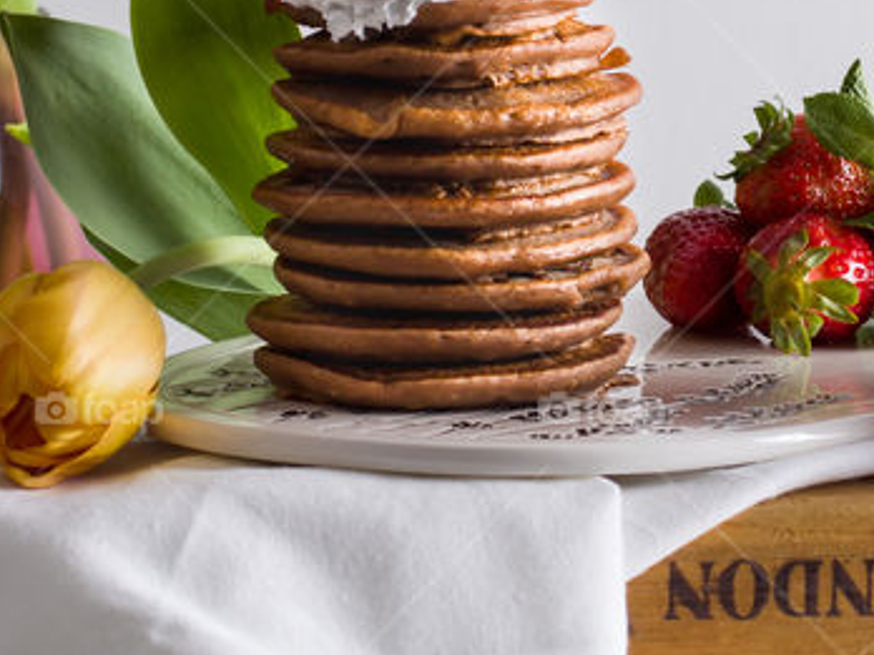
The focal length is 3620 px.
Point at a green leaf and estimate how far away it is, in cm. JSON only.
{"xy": [209, 16], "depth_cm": 107.5}
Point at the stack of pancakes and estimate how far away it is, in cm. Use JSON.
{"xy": [453, 209], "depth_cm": 94.3}
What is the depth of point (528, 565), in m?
0.891
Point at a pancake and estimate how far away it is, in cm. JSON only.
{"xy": [448, 380], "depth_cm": 95.8}
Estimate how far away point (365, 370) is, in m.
0.966
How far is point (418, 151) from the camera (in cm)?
94.7
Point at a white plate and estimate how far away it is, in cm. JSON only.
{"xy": [644, 402], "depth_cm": 97.6}
